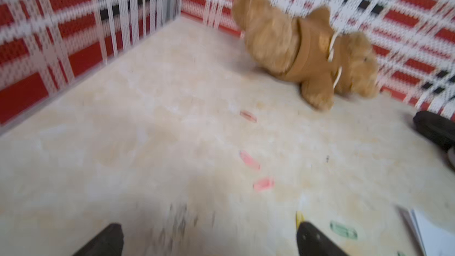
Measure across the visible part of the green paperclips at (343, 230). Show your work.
Actual size: about 3.2 cm
Edge pixels: (329, 225), (357, 236)
Size in pixels = sqrt((357 - 329)^2 + (236 - 225)^2) = 30 px
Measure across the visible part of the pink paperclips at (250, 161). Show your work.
Actual size: about 3.0 cm
Edge pixels: (240, 152), (259, 169)
Size in pixels = sqrt((259 - 240)^2 + (169 - 152)^2) = 25 px
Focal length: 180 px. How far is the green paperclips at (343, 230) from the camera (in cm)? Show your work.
Depth = focal length * actual size / size in pixels = 180 * 3.2 / 30 = 19.2 cm
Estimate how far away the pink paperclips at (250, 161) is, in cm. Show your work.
Depth = focal length * actual size / size in pixels = 180 * 3.0 / 25 = 21.6 cm
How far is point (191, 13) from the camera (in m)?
0.528
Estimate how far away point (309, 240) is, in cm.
8.5
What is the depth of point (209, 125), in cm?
25.3
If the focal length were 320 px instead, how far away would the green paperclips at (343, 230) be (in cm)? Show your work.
Depth = focal length * actual size / size in pixels = 320 * 3.2 / 30 = 34.1 cm
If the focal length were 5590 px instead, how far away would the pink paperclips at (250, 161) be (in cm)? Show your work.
Depth = focal length * actual size / size in pixels = 5590 * 3.0 / 25 = 670.8 cm
